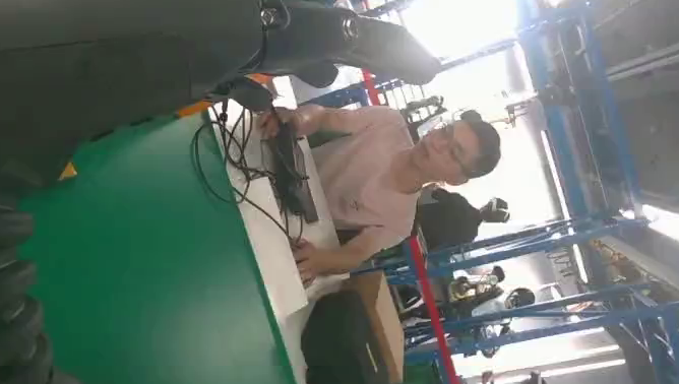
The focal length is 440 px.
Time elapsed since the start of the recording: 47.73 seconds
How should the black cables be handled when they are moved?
Untangle the cables gently and avoid pulling on them sharply, so that neither they nor their connectors are damaged.
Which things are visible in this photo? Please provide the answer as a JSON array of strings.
["person wearing glasses", "light-coloured shirt", "black cables", "dark device", "white surface", "green surface", "cardboard box", "blue metal frames", "red post", "ceiling lights", "black robotic equipment"]
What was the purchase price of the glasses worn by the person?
Cannot be determined from the photo.
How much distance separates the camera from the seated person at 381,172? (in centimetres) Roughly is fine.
134 centimetres.
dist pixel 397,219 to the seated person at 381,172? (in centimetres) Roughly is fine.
16 centimetres.
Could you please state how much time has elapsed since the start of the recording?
The elapsed time since the start of the recording is 47.73 seconds.
